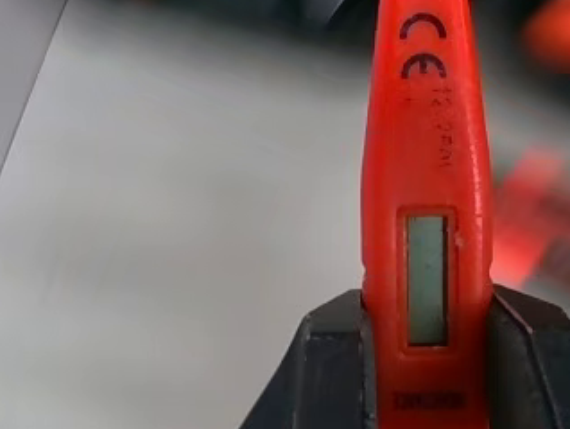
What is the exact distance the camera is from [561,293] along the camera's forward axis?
169mm

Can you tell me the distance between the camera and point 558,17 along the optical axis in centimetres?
18.0

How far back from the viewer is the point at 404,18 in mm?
91

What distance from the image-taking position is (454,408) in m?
0.090

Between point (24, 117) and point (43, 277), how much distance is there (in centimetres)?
4.9

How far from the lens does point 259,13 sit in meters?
0.197

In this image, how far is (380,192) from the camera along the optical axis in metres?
0.091

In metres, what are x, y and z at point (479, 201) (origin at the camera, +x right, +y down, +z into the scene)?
(0.025, -0.002, 0.089)

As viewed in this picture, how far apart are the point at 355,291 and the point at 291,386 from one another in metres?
0.027

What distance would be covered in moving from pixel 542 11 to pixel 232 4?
82 mm

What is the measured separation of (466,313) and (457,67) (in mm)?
31

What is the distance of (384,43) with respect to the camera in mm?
93

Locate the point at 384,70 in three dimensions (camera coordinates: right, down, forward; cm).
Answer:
(1.3, -1.8, 9.2)

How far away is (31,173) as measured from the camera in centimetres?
21.9

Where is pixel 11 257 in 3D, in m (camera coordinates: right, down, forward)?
(-0.078, 0.013, 0.214)

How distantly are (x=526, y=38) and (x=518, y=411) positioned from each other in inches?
5.25

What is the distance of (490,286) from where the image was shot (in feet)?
0.295
